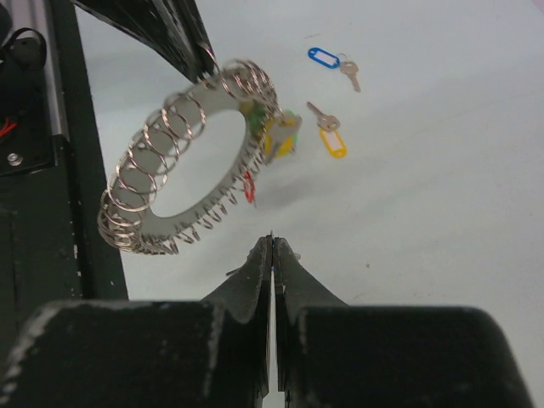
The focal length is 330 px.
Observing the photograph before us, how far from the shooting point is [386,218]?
380 mm

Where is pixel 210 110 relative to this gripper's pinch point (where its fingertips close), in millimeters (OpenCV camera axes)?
(-34, -68, 28)

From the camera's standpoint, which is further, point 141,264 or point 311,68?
point 311,68

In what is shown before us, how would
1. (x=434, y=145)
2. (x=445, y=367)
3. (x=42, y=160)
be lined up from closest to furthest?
(x=445, y=367) < (x=42, y=160) < (x=434, y=145)

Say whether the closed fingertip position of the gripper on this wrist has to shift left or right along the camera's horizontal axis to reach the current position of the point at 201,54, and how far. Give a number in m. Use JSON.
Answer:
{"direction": "left", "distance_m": 0.034}

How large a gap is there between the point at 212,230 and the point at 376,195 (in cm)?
19.4

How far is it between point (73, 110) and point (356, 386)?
486 millimetres

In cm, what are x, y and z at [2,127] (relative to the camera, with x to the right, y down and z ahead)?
(-31.6, -9.0, 37.9)

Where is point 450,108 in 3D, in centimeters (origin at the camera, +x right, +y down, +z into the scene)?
(23.5, -13.2, 44.4)

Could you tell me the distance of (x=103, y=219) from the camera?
0.17 meters

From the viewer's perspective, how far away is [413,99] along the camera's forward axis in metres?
0.45

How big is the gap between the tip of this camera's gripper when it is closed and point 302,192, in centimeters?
24.1

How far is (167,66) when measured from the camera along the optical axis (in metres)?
0.44

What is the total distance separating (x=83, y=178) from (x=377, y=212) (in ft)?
1.12

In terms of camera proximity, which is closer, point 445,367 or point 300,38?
point 445,367

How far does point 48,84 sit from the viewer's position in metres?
0.42

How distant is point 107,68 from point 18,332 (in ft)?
1.08

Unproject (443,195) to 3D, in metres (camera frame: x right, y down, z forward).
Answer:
(0.200, -0.013, 0.396)

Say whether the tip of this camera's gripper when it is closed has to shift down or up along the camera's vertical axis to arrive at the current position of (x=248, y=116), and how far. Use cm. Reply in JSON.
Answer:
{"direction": "up", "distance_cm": 7.3}

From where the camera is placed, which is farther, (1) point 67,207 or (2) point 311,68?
(2) point 311,68

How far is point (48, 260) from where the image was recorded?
338 mm

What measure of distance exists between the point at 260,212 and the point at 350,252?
0.11 m

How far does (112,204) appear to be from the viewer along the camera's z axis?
0.17 metres

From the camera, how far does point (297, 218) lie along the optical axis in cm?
37.5

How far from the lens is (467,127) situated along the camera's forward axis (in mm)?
434

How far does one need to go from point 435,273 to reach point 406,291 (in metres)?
0.04

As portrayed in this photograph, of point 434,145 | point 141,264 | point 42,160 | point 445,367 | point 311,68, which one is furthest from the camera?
point 311,68
